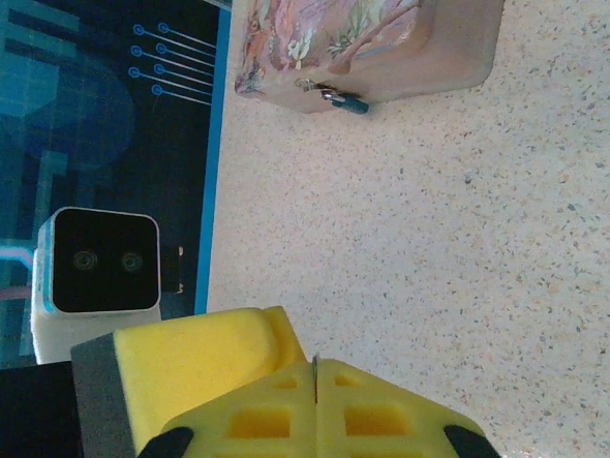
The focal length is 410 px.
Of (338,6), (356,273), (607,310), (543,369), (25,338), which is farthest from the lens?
(25,338)

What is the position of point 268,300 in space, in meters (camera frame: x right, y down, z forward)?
(-0.045, 0.088, 0.498)

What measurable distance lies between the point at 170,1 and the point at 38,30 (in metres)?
0.223

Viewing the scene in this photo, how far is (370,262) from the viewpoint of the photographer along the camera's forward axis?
1.181ft

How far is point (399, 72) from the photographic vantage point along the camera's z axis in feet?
0.932

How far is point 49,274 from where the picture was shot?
0.150 meters

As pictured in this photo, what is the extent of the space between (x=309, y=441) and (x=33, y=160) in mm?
683

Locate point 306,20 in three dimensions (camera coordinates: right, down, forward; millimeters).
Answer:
(1, -169, 328)

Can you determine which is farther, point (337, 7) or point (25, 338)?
point (25, 338)

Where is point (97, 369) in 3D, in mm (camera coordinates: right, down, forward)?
(-55, 37, 106)

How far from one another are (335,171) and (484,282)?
7.70 inches

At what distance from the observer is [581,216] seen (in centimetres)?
22.5

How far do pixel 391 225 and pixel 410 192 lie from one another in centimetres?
3.3

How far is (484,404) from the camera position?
260mm

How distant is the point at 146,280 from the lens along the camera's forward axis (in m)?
0.173

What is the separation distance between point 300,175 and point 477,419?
30.2 centimetres

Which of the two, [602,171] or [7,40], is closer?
[602,171]

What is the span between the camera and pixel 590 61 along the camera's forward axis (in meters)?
0.229

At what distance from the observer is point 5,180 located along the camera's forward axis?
0.578m

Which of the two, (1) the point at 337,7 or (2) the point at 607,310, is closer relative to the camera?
(2) the point at 607,310

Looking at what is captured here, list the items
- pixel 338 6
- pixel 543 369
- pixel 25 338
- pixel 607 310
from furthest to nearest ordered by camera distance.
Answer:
pixel 25 338
pixel 338 6
pixel 543 369
pixel 607 310

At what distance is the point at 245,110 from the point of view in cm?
60.9

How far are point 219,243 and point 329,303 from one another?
287mm
